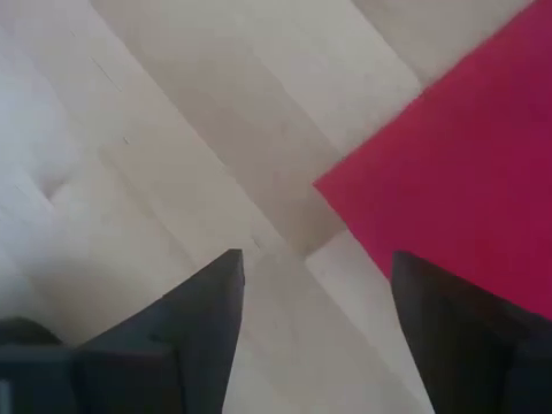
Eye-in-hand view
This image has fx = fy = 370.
Find the distance between the point at (105, 316) and the camera. Use metres. Tell me briefly.
0.212 m, roughly.
Measure the straight-line distance from the point at (521, 81) to the point at (507, 248). Use metres. Tell me briefly.
About 0.063 m, straight-line.
Distance from the point at (369, 102) to the point at (105, 316) (metres)? Tell me briefly.
roughly 0.180 m
how far away is the point at (521, 81) from the camera in this shot
Use metres. Answer in a sentence.
I'd estimate 0.134 m.
Can you measure the point at (248, 324) to the point at (200, 98) (metres)? Tell me briefly.
~0.113 m
Camera-to-point at (200, 98) range (metres)? Answer in a sentence.
It's about 0.180 m away.
closest to cam between the point at (369, 102) and the point at (248, 324)? Answer in a sentence.
The point at (369, 102) sits closer.
what depth is the point at (507, 248) at
Use metres. Tell me briefly.
Around 0.139 m.
